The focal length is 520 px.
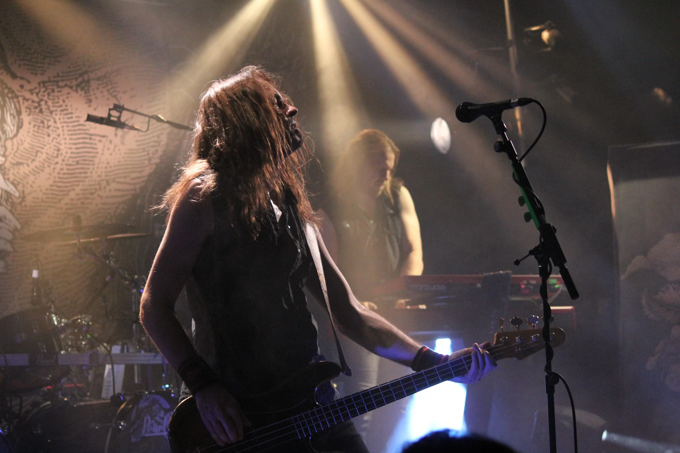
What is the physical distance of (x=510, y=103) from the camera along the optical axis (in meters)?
2.00

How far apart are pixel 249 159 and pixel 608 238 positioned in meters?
4.36

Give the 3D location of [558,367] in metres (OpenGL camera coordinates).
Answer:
(1.98, -1.28, -4.71)

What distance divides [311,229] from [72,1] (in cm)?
447

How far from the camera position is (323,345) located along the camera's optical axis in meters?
4.10

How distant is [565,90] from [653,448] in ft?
11.0

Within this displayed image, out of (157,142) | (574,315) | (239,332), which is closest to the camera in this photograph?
(239,332)

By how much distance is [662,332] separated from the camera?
4422 millimetres

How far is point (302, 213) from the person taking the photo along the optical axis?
7.17 ft

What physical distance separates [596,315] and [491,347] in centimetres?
355

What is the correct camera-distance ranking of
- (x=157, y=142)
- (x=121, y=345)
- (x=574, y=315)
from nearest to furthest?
(x=574, y=315), (x=121, y=345), (x=157, y=142)

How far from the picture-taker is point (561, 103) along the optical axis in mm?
5375

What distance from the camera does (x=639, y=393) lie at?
4441 mm

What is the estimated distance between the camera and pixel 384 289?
383cm

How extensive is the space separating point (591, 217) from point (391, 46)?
2.85m

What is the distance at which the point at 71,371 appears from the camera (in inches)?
180

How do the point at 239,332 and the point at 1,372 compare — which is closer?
the point at 239,332

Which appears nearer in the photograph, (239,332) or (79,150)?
(239,332)

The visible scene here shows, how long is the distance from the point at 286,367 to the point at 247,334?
175mm

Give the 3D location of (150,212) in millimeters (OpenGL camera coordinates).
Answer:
(-1936, 139, -5281)

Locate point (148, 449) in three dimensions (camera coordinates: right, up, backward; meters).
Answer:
(-1.48, -1.73, -4.02)

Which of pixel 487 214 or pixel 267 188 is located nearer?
pixel 267 188

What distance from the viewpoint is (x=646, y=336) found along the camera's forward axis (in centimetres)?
452
